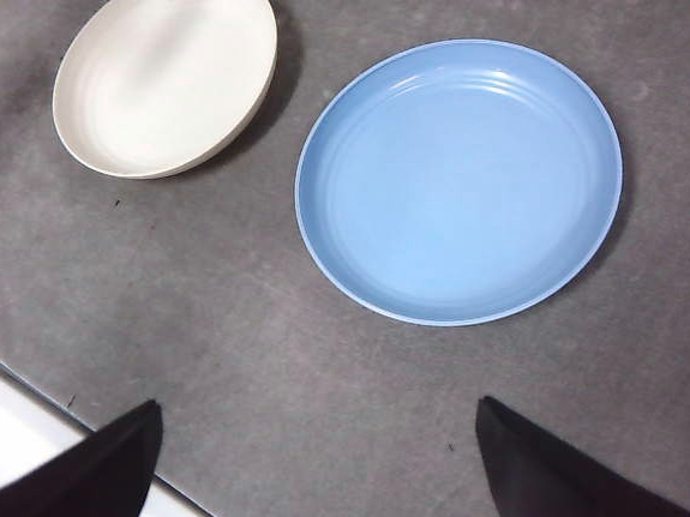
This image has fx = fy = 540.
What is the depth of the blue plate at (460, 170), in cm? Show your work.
Real size ≈ 20.0 cm
Edges: (295, 182), (621, 182)
Apparent size = 621 - 295 = 326 px
Depth = focal length · real size / apparent size = 540 · 20.0 / 326 = 33.1 cm
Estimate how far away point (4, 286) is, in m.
0.442
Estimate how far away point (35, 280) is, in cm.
43.6
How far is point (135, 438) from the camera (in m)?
0.105
